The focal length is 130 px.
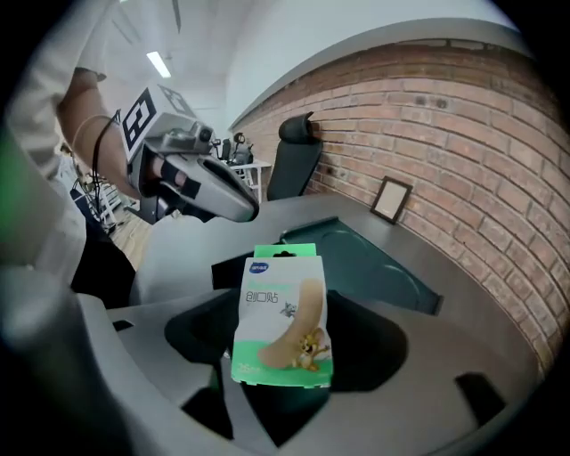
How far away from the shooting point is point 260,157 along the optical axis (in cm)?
160.9

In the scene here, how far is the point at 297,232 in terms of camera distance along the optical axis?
24.6cm

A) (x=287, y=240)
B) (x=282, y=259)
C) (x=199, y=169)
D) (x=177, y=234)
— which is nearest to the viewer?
(x=282, y=259)

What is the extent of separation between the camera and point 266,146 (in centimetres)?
136.9

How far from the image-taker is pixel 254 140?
5.481ft

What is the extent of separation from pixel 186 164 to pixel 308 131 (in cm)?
68.7

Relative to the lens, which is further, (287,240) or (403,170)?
(403,170)

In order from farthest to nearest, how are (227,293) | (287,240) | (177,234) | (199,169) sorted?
(177,234) > (287,240) > (199,169) > (227,293)

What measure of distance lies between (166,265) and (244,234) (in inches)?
8.33

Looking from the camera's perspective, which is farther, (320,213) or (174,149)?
(320,213)

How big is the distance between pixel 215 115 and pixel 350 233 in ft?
14.854

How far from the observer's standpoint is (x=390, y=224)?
42.5cm

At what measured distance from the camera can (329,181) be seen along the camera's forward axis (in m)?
0.719

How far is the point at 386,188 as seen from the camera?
1.417ft

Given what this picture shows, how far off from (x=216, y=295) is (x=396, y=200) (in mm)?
566

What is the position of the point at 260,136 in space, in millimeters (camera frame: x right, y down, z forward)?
(-328, -1109, 1457)

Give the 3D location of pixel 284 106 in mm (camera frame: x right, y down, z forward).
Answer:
(-21, -976, 875)

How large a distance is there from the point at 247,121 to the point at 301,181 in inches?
76.55

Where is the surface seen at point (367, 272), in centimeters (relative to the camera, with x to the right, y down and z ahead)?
(11.9, 6.7, 17.8)

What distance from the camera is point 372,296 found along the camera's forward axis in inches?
5.84

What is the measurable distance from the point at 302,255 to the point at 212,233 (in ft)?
1.082

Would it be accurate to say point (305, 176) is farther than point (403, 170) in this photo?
Yes

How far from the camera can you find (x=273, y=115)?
1061 mm
